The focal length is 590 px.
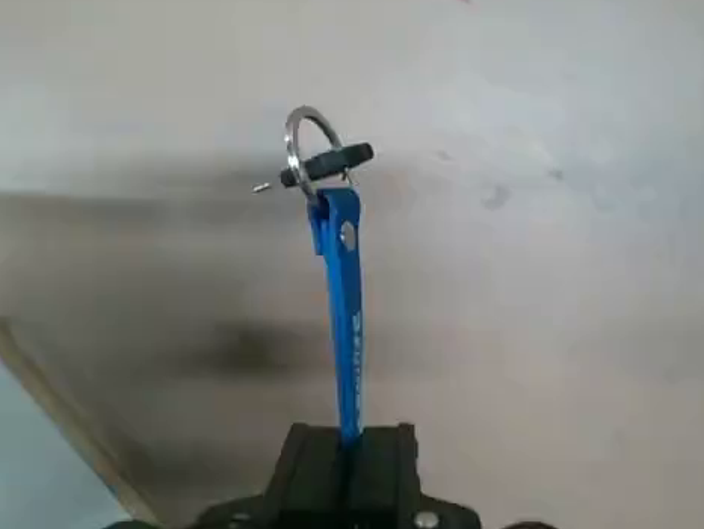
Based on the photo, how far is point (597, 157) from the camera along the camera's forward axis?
301 millimetres

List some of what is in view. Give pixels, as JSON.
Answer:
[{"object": "small metal ring", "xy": [310, 151]}, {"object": "blue key", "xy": [342, 303]}]

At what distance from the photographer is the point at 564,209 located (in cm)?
30.7

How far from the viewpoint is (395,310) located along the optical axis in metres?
0.324

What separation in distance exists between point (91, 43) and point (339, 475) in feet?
0.916

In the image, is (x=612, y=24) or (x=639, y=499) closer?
(x=612, y=24)

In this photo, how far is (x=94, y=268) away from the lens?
0.331 meters

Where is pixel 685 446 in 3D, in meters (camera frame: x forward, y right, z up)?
(0.326, 0.194, -0.106)

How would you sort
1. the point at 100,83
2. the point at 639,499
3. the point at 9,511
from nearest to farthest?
the point at 9,511, the point at 100,83, the point at 639,499

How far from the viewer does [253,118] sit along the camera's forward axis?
31.1cm

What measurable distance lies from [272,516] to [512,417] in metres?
0.252

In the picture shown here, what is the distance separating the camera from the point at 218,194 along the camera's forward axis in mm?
319

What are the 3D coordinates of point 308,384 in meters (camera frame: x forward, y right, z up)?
(0.335, -0.024, -0.069)

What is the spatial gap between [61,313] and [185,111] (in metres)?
0.134

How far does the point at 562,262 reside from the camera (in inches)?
12.29

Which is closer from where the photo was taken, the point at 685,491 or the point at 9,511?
the point at 9,511

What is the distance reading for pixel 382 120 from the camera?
30.6 centimetres

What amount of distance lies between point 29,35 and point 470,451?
32.8 cm
